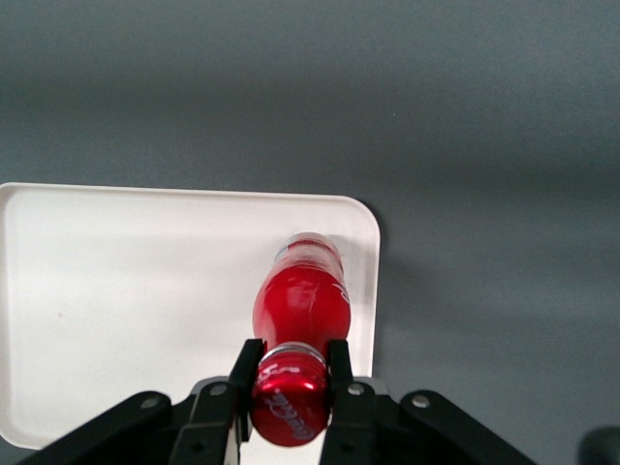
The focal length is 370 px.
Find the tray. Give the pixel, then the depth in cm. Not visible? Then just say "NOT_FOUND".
(x=116, y=291), 34.8 centimetres

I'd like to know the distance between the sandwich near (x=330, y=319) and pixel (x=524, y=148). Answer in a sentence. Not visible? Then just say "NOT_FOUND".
NOT_FOUND

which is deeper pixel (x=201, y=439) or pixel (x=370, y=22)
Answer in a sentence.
Pixel (x=370, y=22), it's more distant.

